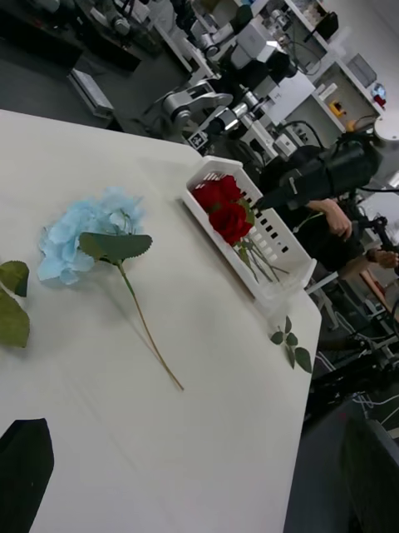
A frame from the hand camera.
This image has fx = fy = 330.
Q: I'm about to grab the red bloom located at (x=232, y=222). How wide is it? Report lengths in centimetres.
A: 7.4 cm.
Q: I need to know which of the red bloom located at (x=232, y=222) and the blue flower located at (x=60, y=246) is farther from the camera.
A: The red bloom.
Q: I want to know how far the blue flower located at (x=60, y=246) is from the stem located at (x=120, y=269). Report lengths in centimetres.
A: 9.1 cm.
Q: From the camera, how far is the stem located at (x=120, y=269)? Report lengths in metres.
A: 0.451 m.
